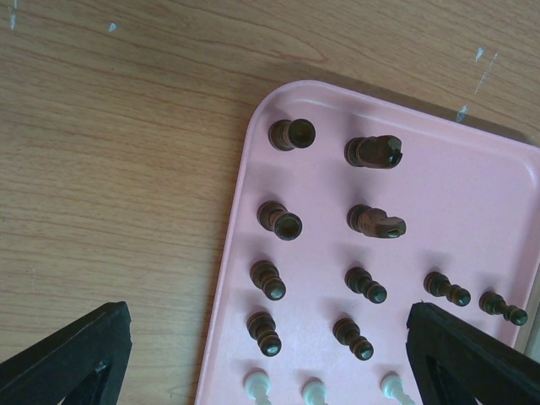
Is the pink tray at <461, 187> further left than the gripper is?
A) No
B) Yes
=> A) No
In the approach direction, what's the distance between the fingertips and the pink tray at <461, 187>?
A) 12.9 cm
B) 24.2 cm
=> A) 12.9 cm
